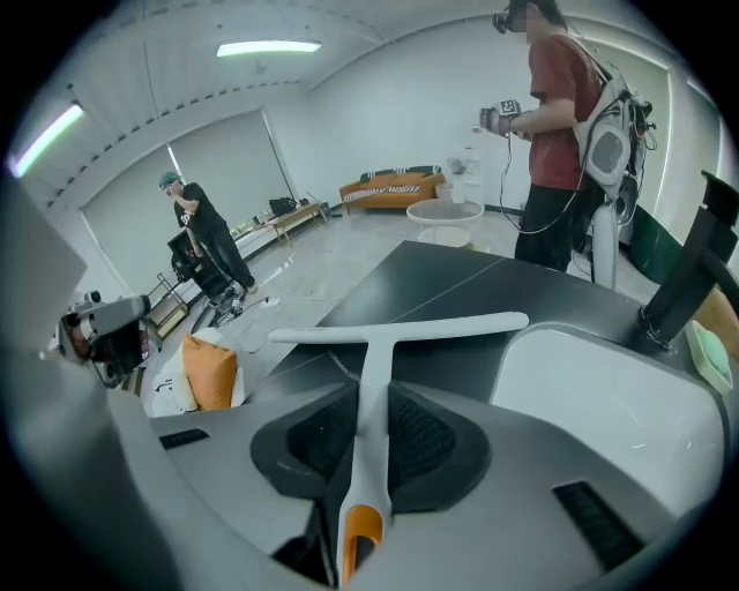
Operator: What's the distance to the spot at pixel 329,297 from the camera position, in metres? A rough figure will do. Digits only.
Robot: 1.5
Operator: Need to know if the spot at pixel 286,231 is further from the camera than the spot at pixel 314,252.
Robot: Yes.
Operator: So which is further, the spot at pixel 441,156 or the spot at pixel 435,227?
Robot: spot at pixel 441,156
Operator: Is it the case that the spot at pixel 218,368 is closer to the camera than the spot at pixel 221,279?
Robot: Yes.
